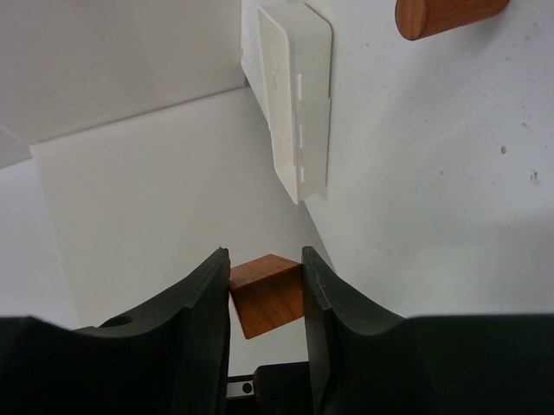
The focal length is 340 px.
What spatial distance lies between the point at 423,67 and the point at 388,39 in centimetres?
5.0

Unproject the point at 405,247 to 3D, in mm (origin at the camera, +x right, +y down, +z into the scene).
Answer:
(155, 46, 417)

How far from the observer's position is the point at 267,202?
85.4 cm

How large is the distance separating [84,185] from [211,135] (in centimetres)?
32.5

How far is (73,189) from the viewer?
30.99 inches

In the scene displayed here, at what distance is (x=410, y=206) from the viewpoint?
14.68 inches

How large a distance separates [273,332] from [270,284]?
2.239ft

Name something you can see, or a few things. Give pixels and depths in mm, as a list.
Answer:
- orange-brown wooden cube (267, 296): 137 mm

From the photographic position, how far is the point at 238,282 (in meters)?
0.134

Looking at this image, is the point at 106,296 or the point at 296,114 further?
the point at 106,296

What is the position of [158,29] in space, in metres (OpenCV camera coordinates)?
(-0.223, -0.336, 0.630)

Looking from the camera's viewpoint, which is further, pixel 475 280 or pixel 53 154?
pixel 53 154

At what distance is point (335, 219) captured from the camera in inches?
24.26

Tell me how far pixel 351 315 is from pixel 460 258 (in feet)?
0.979

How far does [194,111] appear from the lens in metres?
0.892

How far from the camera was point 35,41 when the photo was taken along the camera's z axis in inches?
21.65

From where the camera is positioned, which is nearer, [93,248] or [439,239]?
[439,239]

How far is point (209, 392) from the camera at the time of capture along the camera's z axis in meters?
0.098
